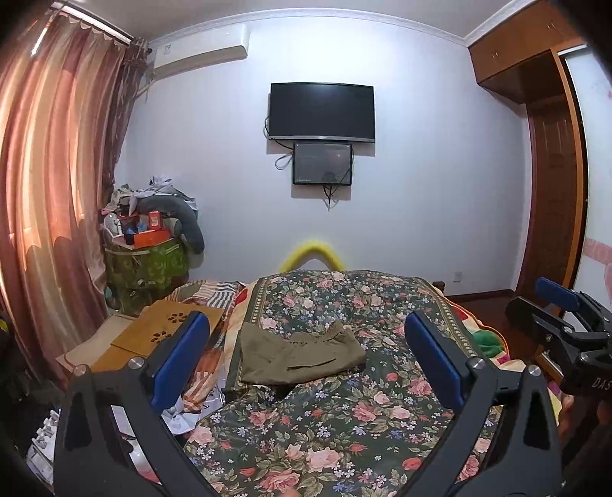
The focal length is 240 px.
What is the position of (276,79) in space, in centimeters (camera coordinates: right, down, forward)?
(-22.8, -123.5, 140.6)

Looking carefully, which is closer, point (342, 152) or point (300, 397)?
point (300, 397)

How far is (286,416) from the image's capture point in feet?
1.19

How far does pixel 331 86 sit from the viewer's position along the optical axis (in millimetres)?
1364

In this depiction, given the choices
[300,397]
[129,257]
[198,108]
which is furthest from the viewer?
[198,108]

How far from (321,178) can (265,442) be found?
1.47 metres

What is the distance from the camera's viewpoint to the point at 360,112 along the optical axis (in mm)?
1408

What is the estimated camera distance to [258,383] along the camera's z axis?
1.559 ft

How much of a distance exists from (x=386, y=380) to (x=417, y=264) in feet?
4.93

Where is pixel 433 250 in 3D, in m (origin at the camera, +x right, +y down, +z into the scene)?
(1.029, 0.034, 1.731)

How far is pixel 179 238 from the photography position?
155.9 cm

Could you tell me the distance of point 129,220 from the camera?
4.472 ft

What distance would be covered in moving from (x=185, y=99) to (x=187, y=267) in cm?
137.3

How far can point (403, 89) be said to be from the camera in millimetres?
1405

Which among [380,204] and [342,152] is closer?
[342,152]

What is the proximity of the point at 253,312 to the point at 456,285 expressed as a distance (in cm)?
187.3

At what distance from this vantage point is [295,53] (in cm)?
134.1

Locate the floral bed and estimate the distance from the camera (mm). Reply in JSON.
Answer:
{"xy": [344, 432], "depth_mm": 292}
